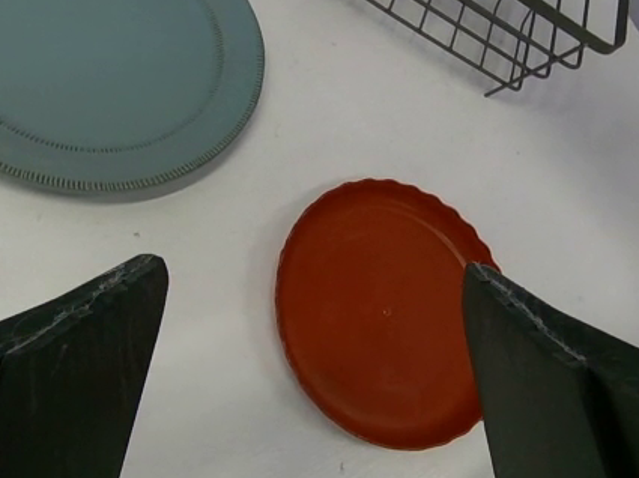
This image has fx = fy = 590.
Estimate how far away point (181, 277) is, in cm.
34.1
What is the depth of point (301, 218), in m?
0.369
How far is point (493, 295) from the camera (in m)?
0.119
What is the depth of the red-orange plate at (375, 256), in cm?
38.6
